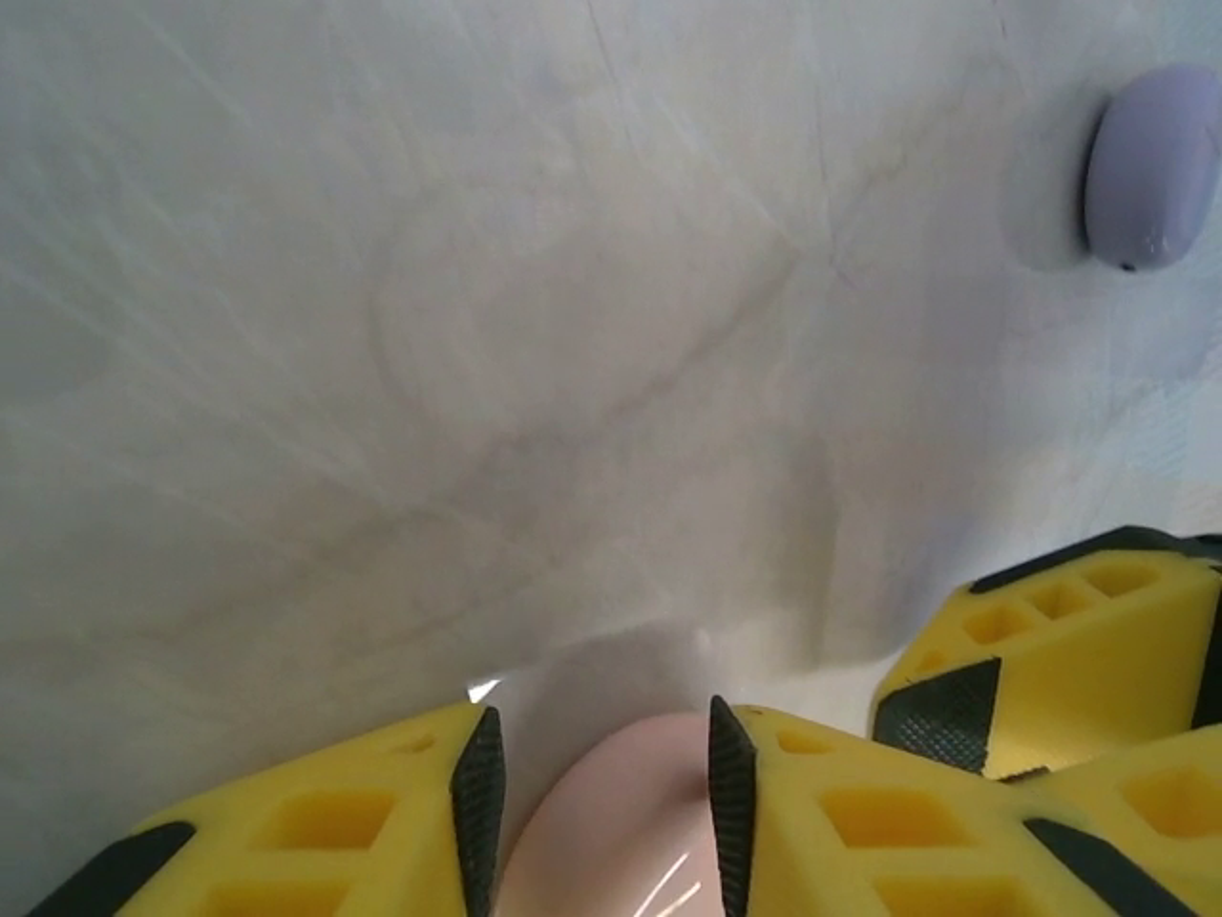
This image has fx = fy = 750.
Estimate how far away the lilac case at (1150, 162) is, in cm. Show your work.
True size ~ 4.6 cm
Edge pixels: (1150, 71), (1150, 268)
Apparent size = 268 - 71 = 197 px
Depth = focal length * true size / apparent size = 750 * 4.6 / 197 = 17.5 cm
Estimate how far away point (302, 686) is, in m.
0.077
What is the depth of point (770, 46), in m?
0.104
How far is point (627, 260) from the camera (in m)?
0.095
